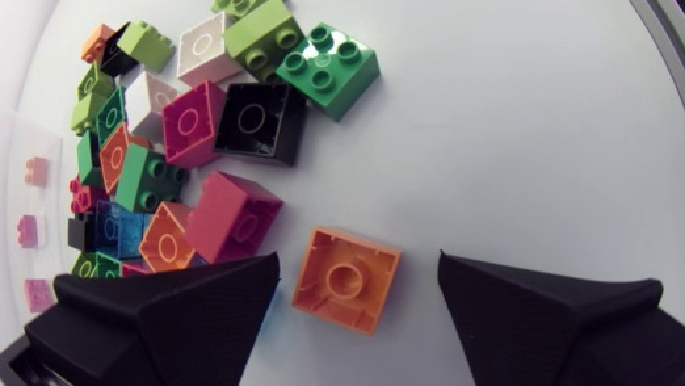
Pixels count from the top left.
Distance (the single orange brick @ <345, 276>, the spot at pixel <491, 345>) ... 5.6 centimeters
the spot at pixel <588, 196> depth ... 10.0 centimeters
the spot at pixel <515, 298> depth from viewpoint ... 5.9 centimeters
the spot at pixel <588, 196> distance from the spot at pixel <515, 298> ... 8.3 centimeters
